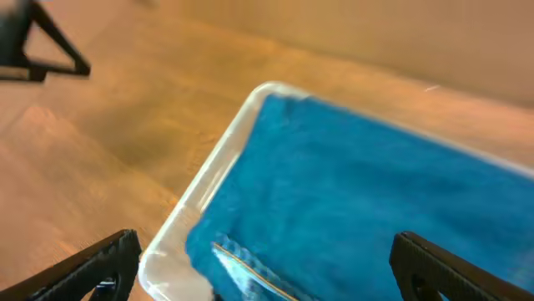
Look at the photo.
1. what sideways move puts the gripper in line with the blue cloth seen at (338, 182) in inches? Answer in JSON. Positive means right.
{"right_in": 3.7}
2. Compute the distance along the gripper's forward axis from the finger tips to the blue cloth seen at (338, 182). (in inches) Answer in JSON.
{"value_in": 8.9}
